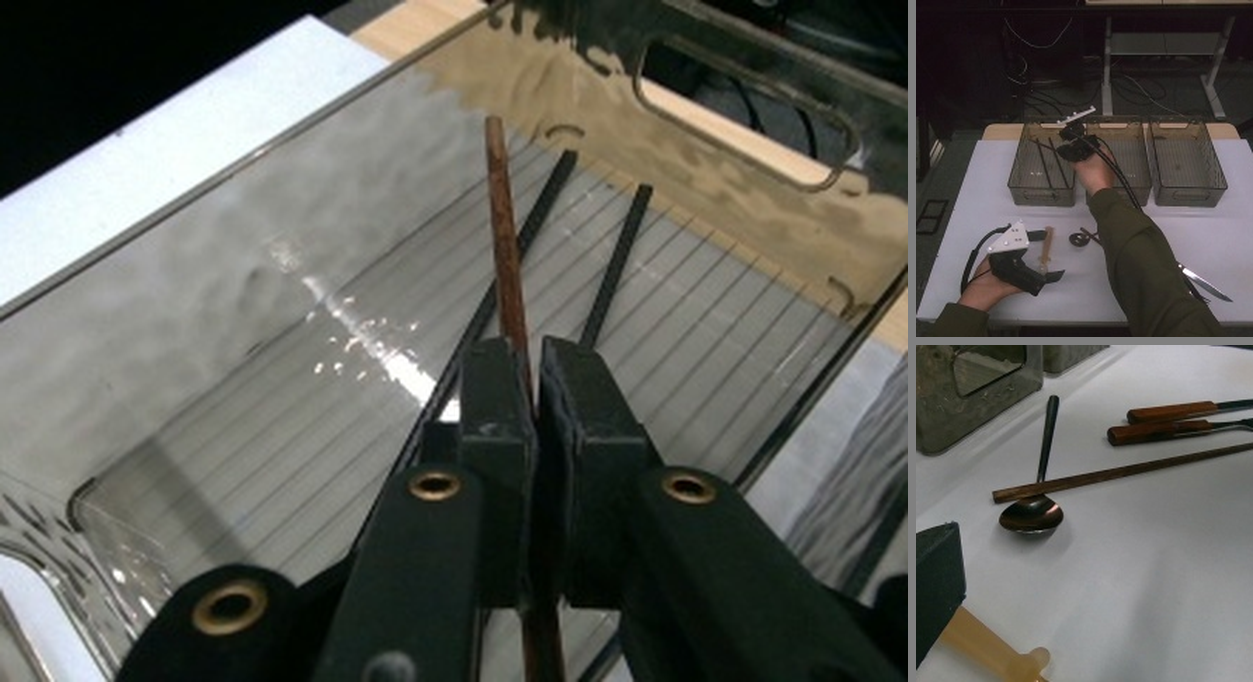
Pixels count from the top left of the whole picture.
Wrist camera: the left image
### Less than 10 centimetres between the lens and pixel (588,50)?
No

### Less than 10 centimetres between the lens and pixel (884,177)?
No

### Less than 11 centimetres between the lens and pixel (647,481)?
Yes

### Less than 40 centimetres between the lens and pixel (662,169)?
Yes

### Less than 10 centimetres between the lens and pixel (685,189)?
No

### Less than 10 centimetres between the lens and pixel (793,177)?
No

